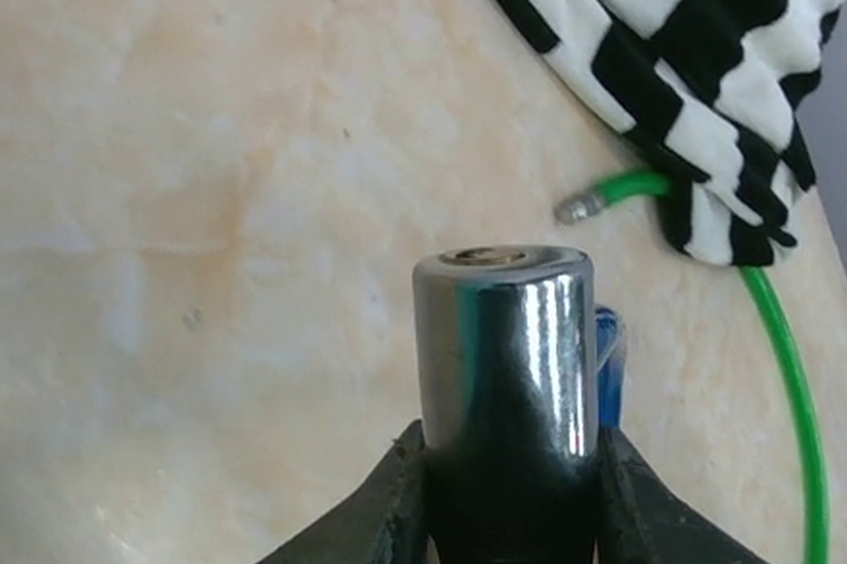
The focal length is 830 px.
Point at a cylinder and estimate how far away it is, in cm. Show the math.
Location: (501, 297)
Endpoints: (424, 463), (596, 460)
Apparent span = sqrt((596 - 424)^2 + (463 - 460)^2) = 172 px
Real span ≈ 2.3 cm
Depth = focal length * real span / apparent span = 830 * 2.3 / 172 = 11.1 cm
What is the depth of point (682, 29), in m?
0.423
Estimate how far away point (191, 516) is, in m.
0.208
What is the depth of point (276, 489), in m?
0.229
